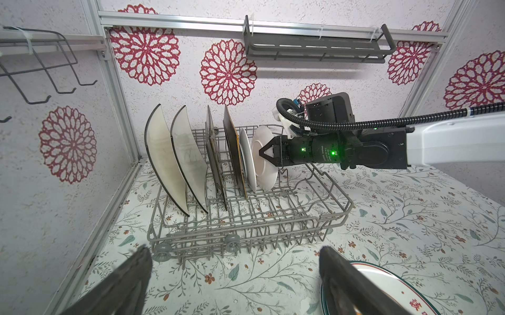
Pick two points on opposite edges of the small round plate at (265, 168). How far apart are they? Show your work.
Physical size ≈ 17.2 cm
Opposite edges: (260, 126), (268, 190)
Size in pixels = sqrt((268 - 260)^2 + (190 - 126)^2) = 64 px
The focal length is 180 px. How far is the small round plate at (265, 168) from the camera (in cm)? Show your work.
Distance = focal length * physical size / size in pixels = 180 * 17.2 / 64 = 48.4 cm
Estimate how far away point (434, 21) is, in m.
0.651
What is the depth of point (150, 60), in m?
0.582
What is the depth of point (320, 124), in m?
0.310
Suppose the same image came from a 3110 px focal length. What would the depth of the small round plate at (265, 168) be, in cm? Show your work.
Distance = focal length * physical size / size in pixels = 3110 * 17.2 / 64 = 835.8 cm
